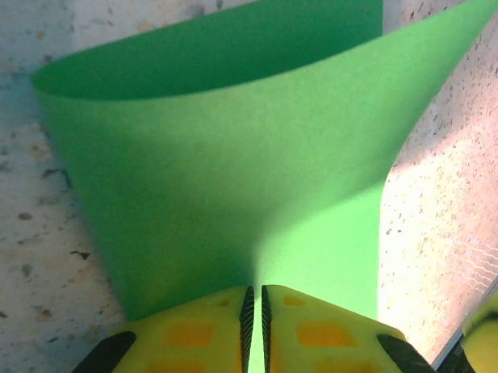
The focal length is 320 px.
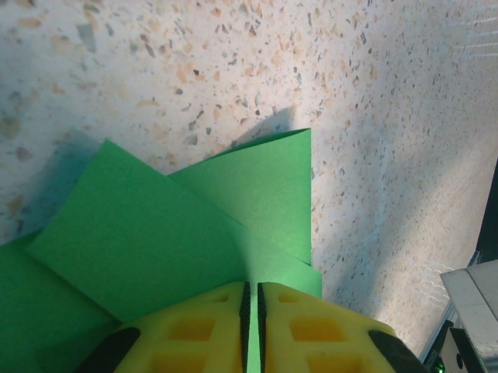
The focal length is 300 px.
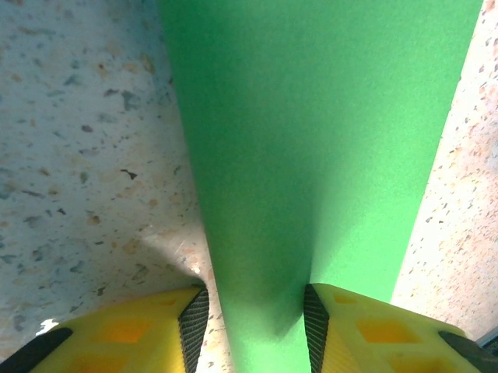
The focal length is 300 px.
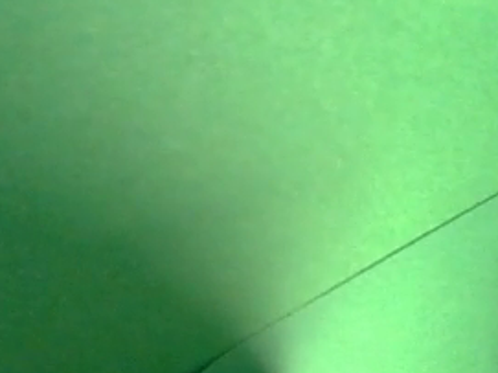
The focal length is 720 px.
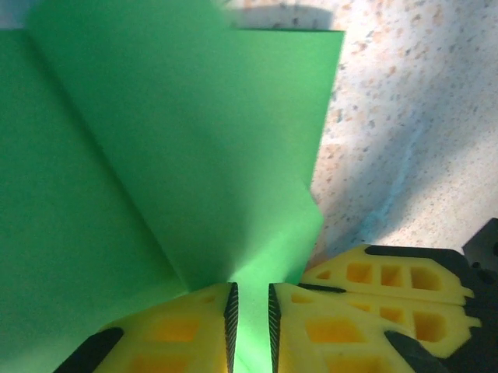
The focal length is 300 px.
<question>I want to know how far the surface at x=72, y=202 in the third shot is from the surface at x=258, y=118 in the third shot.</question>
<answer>Just about 4.3 centimetres.</answer>
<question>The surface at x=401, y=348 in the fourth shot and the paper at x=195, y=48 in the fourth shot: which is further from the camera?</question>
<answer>The surface at x=401, y=348 in the fourth shot is farther.</answer>
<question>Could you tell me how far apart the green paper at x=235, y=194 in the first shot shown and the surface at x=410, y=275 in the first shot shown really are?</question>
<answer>Around 15.6 centimetres, point to point.</answer>
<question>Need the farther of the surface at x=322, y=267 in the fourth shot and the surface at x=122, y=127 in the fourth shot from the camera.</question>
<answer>The surface at x=322, y=267 in the fourth shot, it's more distant.</answer>
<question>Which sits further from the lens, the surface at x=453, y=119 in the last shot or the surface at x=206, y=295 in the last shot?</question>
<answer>The surface at x=453, y=119 in the last shot sits farther back.</answer>
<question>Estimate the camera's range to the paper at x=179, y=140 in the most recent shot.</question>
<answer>6.6 centimetres from the camera.</answer>
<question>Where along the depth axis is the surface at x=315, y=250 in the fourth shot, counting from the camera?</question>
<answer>Looks like 8.5 centimetres.</answer>
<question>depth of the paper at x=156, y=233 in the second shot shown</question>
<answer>About 6.5 centimetres from the camera.</answer>
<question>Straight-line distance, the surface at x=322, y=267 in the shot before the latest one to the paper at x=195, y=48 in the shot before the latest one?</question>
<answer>Approximately 3.4 centimetres.</answer>
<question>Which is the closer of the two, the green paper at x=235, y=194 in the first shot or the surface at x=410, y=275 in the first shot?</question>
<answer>Should be the green paper at x=235, y=194 in the first shot.</answer>
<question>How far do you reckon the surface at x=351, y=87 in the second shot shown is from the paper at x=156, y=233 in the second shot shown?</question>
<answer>Close to 9.3 centimetres.</answer>
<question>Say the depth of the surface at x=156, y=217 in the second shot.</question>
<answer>I'd say 6.4 centimetres.</answer>
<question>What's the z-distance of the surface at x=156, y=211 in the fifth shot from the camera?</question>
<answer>Depth: 7.1 centimetres.</answer>
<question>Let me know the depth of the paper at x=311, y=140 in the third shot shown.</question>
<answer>About 8.0 centimetres.</answer>
